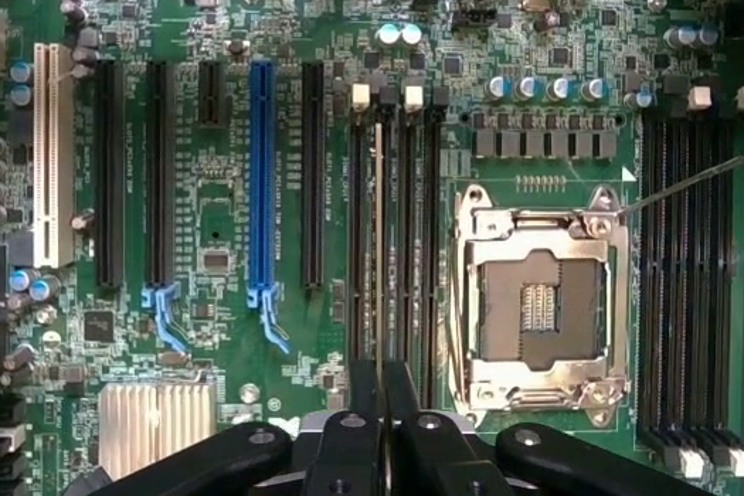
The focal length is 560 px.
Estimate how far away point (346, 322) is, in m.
0.234
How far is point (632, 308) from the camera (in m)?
0.240
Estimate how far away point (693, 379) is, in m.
0.236
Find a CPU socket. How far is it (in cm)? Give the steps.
Location: (539, 288)
Opposite edges: (536, 409), (540, 212)
Apparent span = √((540 - 536)² + (409 - 212)²) = 197 px
True span ≈ 8.4 cm
Depth = focal length × true span / apparent span = 560 × 8.4 / 197 = 23.9 cm
